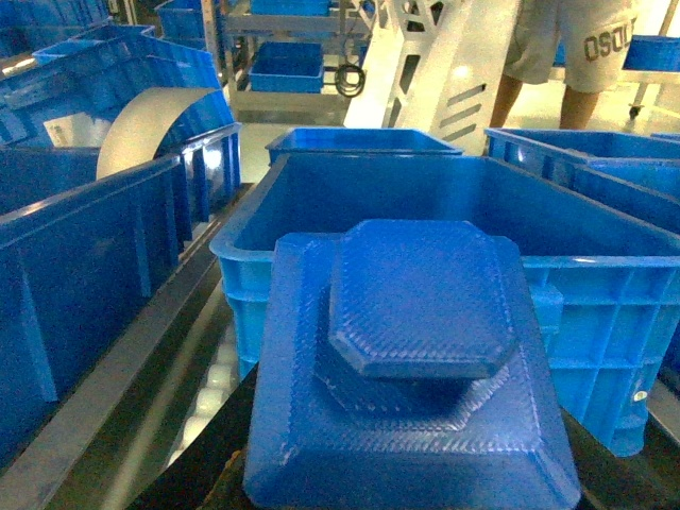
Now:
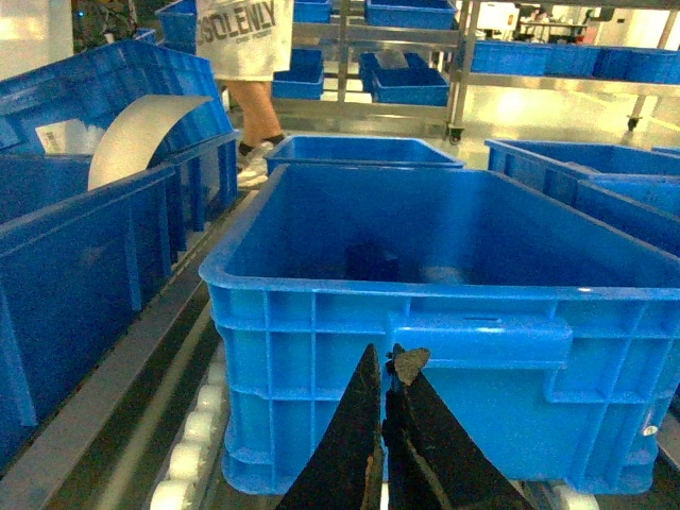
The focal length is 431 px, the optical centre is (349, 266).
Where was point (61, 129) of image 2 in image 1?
[68, 122]
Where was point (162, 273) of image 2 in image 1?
[169, 262]
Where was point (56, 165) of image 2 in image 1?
[65, 157]
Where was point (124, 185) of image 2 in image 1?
[132, 175]
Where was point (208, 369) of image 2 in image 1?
[217, 350]
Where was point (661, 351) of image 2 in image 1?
[649, 317]
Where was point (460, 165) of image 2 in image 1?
[459, 152]
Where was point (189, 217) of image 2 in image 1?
[194, 208]
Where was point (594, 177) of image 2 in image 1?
[591, 162]
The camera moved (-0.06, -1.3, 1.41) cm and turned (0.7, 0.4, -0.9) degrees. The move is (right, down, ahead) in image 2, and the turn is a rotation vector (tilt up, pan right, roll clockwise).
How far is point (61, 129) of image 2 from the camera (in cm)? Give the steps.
In image 1: (68, 122)
Lens distortion: small
With the camera's turn undone = (68, 122) rotated by (-0.7, -0.4, 0.9) degrees = (67, 123)
Shift in x = 67 - 61 = 6 px, too small to triangulate
Depth: about 62.0 cm
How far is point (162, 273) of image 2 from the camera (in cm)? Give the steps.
In image 1: (169, 262)
Lens distortion: small
With the camera's turn undone = (169, 262) rotated by (-0.7, -0.4, 0.9) degrees = (166, 264)
Shift in y = 264 - 273 = -9 px, too small to triangulate
Depth: about 59.3 cm
